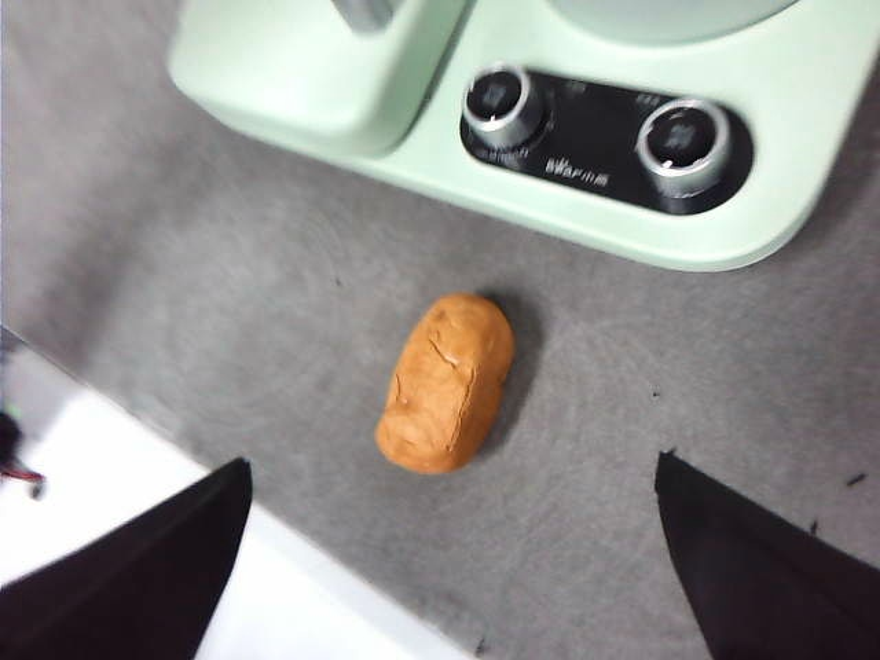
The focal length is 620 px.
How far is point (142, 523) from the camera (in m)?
0.09
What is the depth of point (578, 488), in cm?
30.1
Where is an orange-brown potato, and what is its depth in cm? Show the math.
Location: (454, 365)
Edge pixels: (419, 471), (477, 296)
Size in pixels = sqrt((477 - 419)^2 + (471 - 296)^2) = 184 px
Real size: about 9.0 cm
Depth = focal length * real size / size in pixels = 620 * 9.0 / 184 = 30.3 cm
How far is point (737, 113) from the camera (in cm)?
25.1
